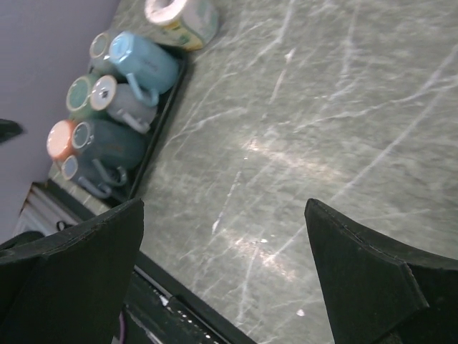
In image terms, is the needed movement of the handle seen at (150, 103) to the left or to the right to align it with the gripper? Format: JSON
=> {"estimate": "right"}
Toward which side edge of the image should the mug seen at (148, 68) be moved to line up with the gripper? Format: JSON
=> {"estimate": "right"}
Does a 0.2 m forward stroke of the gripper carry the fingertips past the mug? Format: JSON
=> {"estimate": false}
